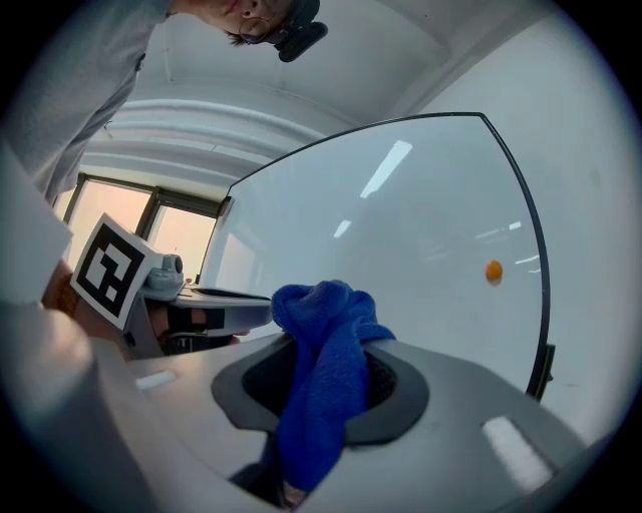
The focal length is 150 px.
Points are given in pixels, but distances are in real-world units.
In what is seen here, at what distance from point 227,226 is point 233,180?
65.0 centimetres

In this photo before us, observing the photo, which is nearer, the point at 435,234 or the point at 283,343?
the point at 283,343

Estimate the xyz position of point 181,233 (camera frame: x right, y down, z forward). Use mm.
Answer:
(-1290, -198, 1100)

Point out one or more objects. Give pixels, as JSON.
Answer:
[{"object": "cloth", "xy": [324, 371]}]

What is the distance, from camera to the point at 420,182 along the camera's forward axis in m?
0.264

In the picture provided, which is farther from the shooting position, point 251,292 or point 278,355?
point 251,292

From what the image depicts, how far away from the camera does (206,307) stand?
0.358 ft

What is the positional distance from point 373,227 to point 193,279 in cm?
150.6

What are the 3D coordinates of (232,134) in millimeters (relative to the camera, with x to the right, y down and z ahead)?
(-576, -786, 748)

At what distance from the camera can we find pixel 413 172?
0.277m

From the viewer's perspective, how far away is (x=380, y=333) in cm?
8.8

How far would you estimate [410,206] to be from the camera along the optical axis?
0.863 ft

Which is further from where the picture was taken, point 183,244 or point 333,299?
point 183,244

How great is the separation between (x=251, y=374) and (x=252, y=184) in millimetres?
777

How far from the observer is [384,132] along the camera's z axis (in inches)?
13.84

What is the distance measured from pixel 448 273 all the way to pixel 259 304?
277 millimetres

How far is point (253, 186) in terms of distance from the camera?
63.7 centimetres

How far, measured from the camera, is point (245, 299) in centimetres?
16.0
